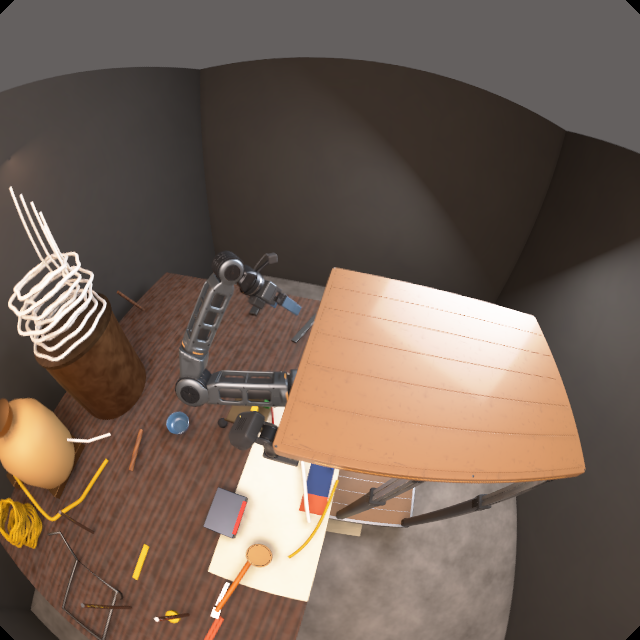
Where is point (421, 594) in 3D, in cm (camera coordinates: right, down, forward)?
(64.5, 174.4, 95.5)

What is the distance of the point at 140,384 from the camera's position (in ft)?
3.663

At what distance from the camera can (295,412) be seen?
18.56 inches

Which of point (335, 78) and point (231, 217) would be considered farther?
point (231, 217)

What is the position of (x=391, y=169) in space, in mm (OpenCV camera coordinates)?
(625, -1315, 2020)

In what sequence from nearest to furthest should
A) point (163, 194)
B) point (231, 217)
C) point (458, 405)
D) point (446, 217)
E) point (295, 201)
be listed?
point (458, 405), point (163, 194), point (446, 217), point (295, 201), point (231, 217)

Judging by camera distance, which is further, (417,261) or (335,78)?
(417,261)

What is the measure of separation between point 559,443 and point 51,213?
238.7 cm

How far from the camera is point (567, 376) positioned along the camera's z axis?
4.247 ft

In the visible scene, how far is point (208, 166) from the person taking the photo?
2.292 metres

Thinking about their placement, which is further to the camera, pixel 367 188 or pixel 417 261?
pixel 417 261

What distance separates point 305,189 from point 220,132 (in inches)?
41.66

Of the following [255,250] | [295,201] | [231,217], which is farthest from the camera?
[255,250]

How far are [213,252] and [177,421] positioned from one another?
2447mm

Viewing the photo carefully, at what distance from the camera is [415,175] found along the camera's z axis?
2002 millimetres

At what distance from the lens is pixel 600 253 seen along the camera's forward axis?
105.6 centimetres

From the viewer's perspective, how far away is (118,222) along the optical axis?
1.486 m

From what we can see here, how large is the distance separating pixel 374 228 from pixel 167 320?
1982 mm

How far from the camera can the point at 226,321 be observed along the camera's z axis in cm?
154.1

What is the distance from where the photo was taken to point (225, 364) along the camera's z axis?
1320mm

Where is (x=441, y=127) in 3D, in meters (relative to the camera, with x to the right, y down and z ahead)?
(1.005, -1.592, 1.644)

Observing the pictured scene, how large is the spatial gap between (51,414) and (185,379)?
88.5cm

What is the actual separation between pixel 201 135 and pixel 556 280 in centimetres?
352.9
